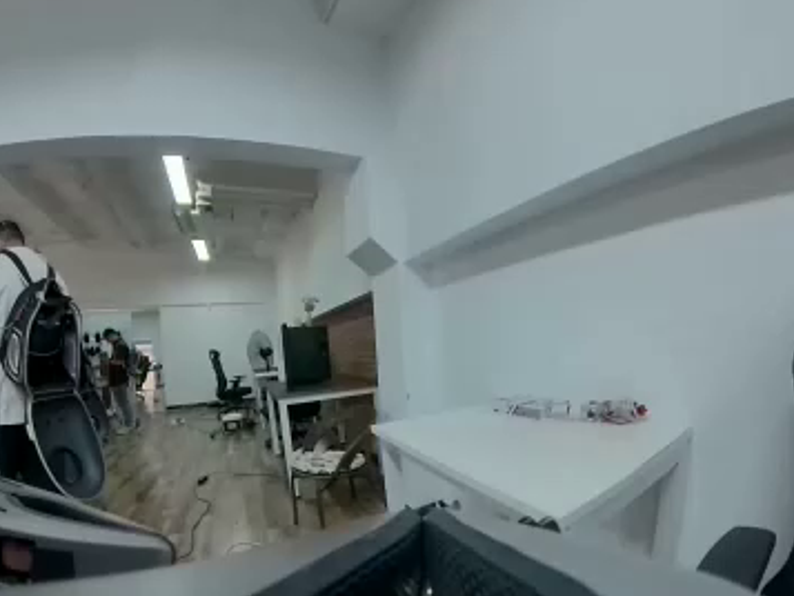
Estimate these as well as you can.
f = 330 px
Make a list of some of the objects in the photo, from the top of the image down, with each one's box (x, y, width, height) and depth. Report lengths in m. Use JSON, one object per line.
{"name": "black monitor", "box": [282, 325, 49, 62], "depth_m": 2.735}
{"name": "white fan", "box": [247, 329, 27, 42], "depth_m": 5.322}
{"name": "black mesh office chair", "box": [209, 349, 42, 56], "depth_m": 5.165}
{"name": "white table", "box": [265, 378, 113, 118], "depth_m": 2.402}
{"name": "white table", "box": [374, 407, 318, 147], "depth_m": 0.551}

